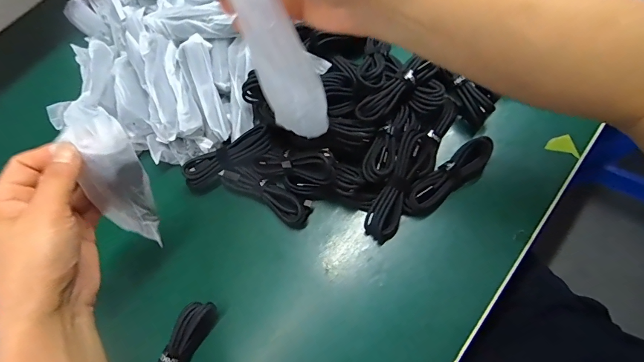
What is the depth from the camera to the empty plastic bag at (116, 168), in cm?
28.2
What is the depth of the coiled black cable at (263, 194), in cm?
36.6
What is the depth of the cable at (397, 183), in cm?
34.2
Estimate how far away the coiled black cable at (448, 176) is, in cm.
35.6
